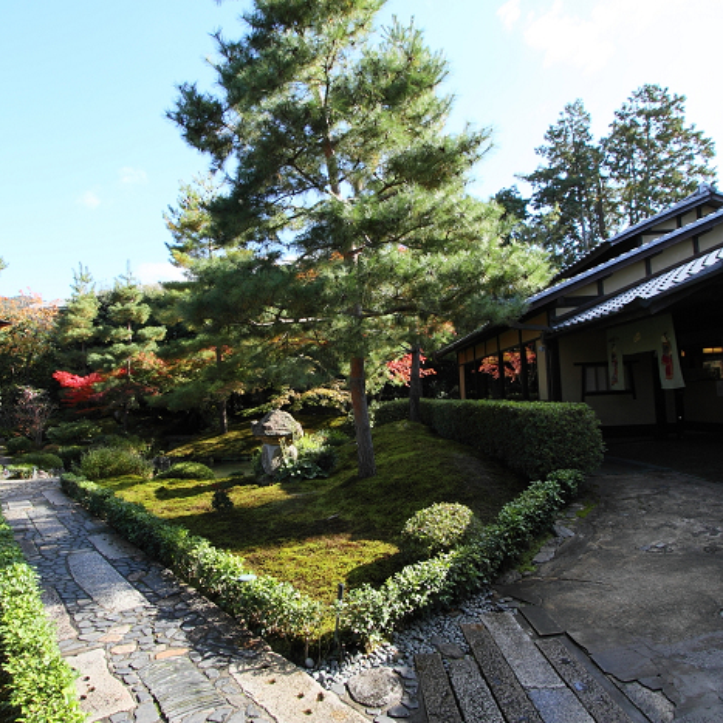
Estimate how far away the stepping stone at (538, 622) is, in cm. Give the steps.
Opposite edges: (526, 605), (553, 636)
Physical size ~ 31.2 cm
Size in pixels = sqrt((553 - 526)**2 + (636 - 605)**2) = 41 px
Focal length ~ 550 px
Distance from the camera = focal length * physical size / size in pixels = 550 * 31.2 / 41 = 418.5 cm
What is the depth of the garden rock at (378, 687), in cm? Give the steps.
Opposite edges: (346, 687), (403, 687)
Physical size ~ 36.6 cm
Size in pixels = 403 - 346 = 57 px
Distance from the camera = focal length * physical size / size in pixels = 550 * 36.6 / 57 = 353.2 cm
